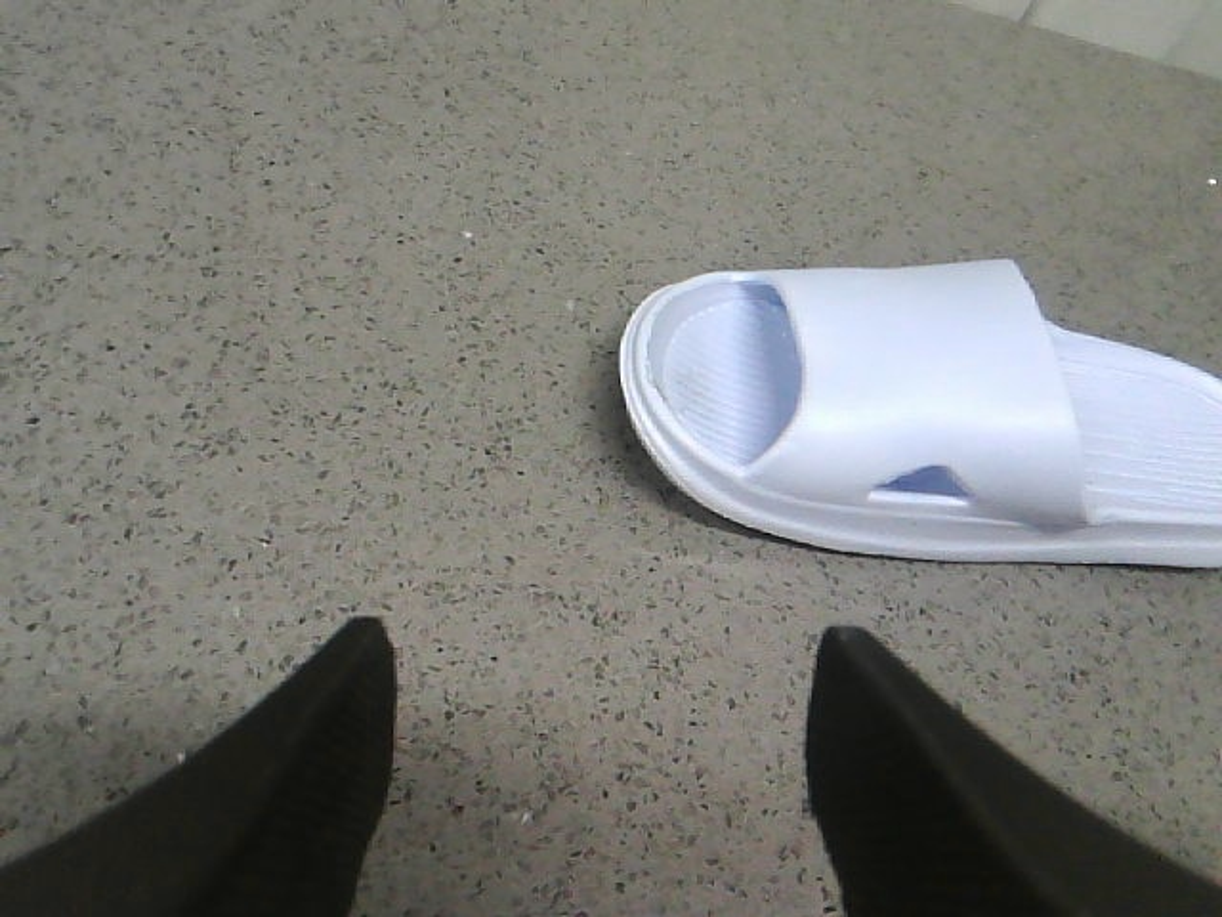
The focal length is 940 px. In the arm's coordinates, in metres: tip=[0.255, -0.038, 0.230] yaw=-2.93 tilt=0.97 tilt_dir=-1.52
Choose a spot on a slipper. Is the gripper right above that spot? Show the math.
Slipper: pixel (902, 411)
Spot straight below the gripper: (467, 861)
Gap right in the picture ≈ 0.107 m
Gap up in the picture ≈ 0.115 m
Picture right, in the arm's axes = (cos(yaw), sin(yaw)) = (cos(-2.93), sin(-2.93)) = (-0.978, -0.210)
Picture up, in the arm's axes = (-sin(yaw), cos(yaw)) = (0.210, -0.978)
Move = gap right × picture right + gap up × picture up = 0.107 × (-0.978, -0.210) + 0.115 × (0.210, -0.978) = (-0.080, -0.135) m
Goal = tip + move = (0.255, -0.038) + (-0.080, -0.135) = (0.175, -0.173) m
Length of the move = √((-0.080)² + (-0.135)²) = 0.157 m
Lined up (within 0.02 m)? 0.157 ≥ 0.02, so no
